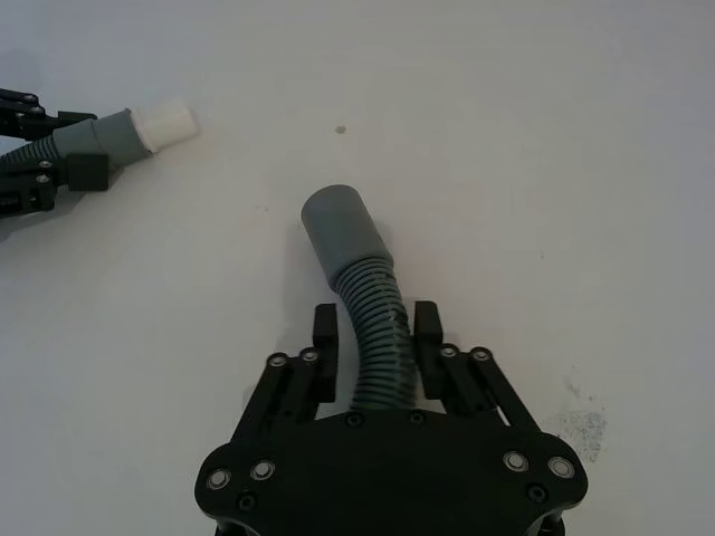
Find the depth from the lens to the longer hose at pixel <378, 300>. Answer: 16.5 cm
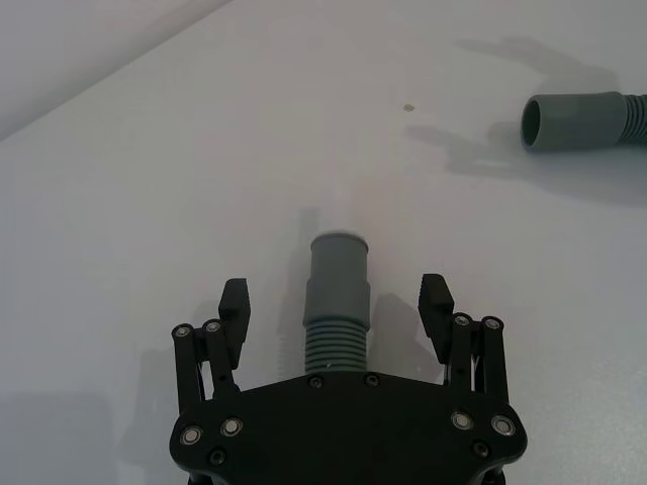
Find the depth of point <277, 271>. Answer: 17.7 cm
